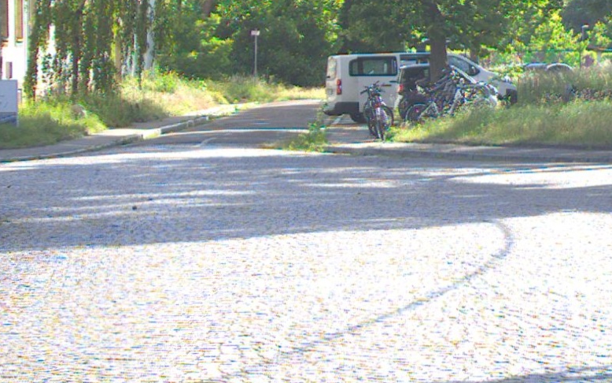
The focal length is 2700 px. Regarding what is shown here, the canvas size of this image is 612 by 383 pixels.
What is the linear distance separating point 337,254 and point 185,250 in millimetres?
1571

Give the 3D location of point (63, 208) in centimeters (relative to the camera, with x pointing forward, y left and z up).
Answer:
(2815, 251, -18)

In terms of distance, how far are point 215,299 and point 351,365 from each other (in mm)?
3785

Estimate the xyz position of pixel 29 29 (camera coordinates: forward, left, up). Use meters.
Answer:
(75.29, 7.68, 4.46)

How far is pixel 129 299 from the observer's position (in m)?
17.4

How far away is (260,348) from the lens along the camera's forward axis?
46.5 ft

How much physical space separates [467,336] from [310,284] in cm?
337

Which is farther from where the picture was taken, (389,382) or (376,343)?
(376,343)

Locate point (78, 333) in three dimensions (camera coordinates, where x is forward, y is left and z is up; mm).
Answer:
(15369, 1288, -796)

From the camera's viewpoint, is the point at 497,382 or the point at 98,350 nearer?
the point at 497,382

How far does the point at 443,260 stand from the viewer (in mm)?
20172

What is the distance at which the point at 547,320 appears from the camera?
15869 millimetres

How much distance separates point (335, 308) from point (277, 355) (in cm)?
253

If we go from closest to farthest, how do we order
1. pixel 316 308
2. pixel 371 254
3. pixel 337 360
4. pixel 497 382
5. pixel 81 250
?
pixel 497 382 < pixel 337 360 < pixel 316 308 < pixel 371 254 < pixel 81 250

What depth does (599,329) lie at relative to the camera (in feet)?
50.4

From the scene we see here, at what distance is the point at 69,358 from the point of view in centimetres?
1391

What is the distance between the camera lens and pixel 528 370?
13269mm

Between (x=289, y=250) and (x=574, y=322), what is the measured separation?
5.98 m

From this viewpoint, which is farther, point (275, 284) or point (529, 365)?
point (275, 284)

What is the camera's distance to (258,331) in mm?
15043

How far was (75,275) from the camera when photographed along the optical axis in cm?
1964

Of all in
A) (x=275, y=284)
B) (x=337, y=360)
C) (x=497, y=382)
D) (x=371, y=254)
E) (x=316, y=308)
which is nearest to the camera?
(x=497, y=382)

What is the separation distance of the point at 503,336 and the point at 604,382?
86.7 inches
